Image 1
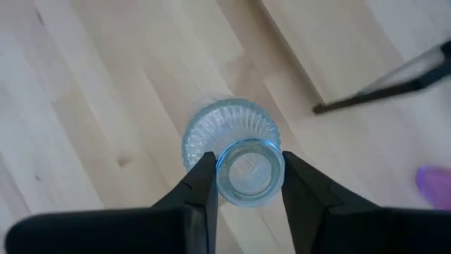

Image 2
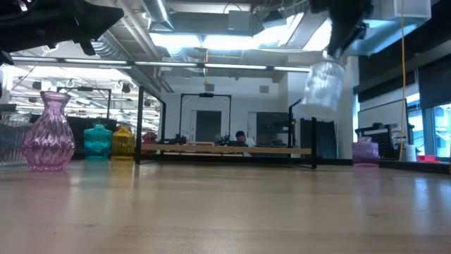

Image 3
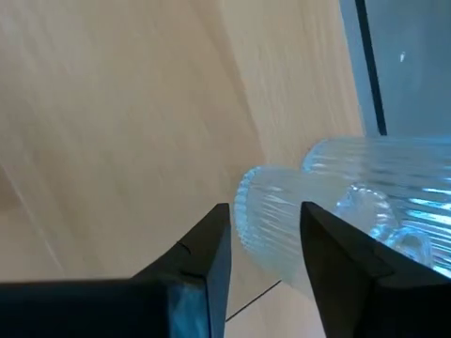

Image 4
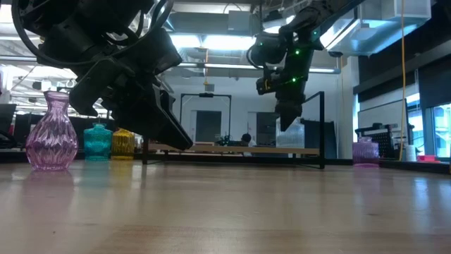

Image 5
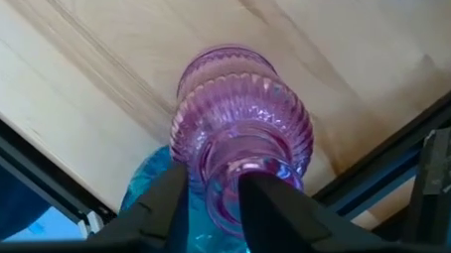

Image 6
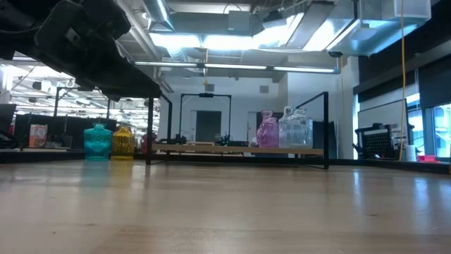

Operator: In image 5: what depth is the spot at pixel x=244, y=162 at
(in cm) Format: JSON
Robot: {"value_cm": 9.7}
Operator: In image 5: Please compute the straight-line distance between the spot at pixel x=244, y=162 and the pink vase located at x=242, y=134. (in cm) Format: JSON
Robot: {"value_cm": 1.3}
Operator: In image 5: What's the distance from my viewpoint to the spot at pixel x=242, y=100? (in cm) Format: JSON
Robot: {"value_cm": 11.5}
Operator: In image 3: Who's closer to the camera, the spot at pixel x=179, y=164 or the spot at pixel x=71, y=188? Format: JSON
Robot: {"value": "spot at pixel x=71, y=188"}
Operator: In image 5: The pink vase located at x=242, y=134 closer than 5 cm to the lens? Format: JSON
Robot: {"value": false}
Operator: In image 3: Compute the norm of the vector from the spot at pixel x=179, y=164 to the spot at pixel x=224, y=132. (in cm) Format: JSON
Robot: {"value_cm": 2.9}
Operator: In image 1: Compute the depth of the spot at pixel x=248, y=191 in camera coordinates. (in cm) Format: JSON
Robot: {"value_cm": 10.5}
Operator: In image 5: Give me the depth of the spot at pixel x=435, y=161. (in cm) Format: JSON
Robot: {"value_cm": 19.6}
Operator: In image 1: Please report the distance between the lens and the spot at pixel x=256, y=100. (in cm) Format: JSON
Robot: {"value_cm": 32.2}
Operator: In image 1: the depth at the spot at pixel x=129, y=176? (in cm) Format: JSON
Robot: {"value_cm": 31.9}
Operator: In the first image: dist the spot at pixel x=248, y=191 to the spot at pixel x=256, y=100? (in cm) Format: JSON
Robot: {"value_cm": 22.9}
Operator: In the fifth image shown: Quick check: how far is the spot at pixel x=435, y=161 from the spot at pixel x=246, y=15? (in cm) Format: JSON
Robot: {"value_cm": 13.7}
